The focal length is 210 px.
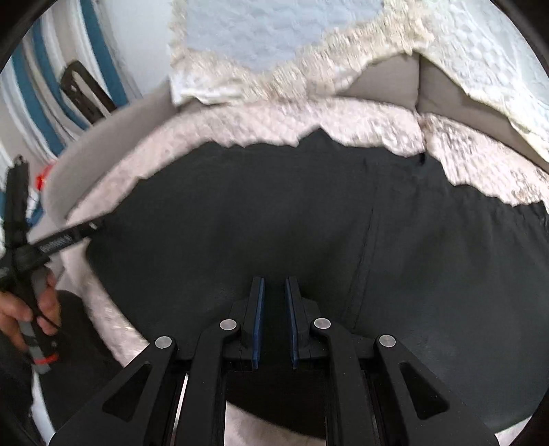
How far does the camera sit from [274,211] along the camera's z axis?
18.8 centimetres

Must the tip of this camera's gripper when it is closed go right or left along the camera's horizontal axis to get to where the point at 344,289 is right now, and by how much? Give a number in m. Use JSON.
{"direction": "right", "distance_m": 0.046}

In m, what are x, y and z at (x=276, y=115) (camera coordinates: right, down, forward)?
(0.006, -0.216, 0.358)

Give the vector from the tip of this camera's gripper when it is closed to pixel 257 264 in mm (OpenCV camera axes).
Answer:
(-13, -10, 31)

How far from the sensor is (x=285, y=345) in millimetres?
121

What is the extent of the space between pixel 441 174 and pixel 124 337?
38.1cm

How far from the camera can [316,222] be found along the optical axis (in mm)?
169

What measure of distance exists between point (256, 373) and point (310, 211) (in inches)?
5.22

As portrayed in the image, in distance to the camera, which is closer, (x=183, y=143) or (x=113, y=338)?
(x=113, y=338)

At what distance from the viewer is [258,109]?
39.8 cm

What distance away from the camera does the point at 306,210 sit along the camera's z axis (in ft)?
0.59

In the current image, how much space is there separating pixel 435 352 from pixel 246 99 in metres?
0.55

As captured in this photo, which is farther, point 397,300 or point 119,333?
point 119,333

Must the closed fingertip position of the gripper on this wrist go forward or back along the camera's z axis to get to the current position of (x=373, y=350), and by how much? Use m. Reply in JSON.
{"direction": "back", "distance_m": 0.061}

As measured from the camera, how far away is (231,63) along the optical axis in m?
0.40

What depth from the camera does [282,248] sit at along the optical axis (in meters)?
0.16

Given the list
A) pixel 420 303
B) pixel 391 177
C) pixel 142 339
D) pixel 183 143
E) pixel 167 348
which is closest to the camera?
pixel 167 348

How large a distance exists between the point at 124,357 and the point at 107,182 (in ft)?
1.27

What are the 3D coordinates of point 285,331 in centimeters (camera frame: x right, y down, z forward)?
(0.8, 6.5, 12.5)

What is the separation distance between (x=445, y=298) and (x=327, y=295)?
9.4cm

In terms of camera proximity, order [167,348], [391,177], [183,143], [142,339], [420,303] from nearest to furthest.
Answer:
[167,348], [420,303], [142,339], [391,177], [183,143]

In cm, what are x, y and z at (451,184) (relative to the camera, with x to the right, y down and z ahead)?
(20.6, -5.3, 17.4)

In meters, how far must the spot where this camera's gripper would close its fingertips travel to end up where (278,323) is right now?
0.02

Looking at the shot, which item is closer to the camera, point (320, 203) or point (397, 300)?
point (397, 300)

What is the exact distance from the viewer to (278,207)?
189mm

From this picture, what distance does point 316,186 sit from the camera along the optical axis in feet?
0.64

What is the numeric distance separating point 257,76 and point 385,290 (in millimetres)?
483
